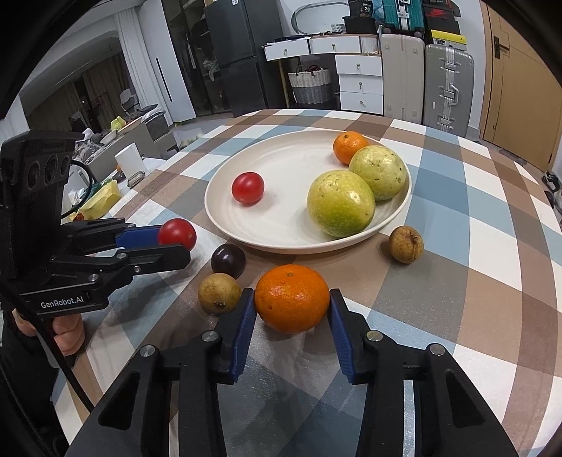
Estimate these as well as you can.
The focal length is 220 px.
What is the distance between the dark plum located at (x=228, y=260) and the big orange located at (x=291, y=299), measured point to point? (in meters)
0.056 m.

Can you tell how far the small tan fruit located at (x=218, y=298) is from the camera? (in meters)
0.111 m.

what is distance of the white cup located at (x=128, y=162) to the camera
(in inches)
19.1 in.

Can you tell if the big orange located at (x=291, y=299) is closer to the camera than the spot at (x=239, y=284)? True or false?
True.

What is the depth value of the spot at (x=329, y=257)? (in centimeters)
14.1 cm.

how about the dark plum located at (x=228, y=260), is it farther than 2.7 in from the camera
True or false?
True.

